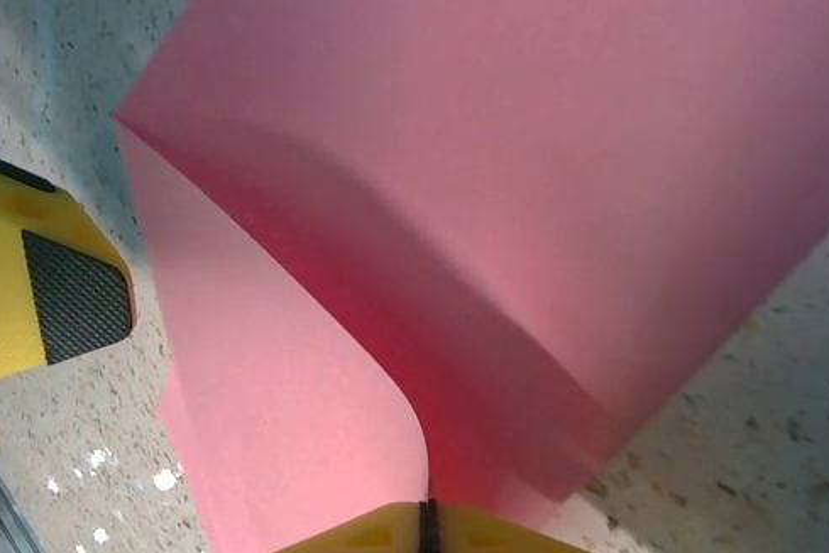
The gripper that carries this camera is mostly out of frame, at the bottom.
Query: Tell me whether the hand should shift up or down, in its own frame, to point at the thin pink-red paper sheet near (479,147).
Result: Shift up.
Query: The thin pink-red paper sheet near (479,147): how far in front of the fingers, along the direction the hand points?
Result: That'd be 1.0 in.
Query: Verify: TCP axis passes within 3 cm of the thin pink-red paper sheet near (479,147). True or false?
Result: False
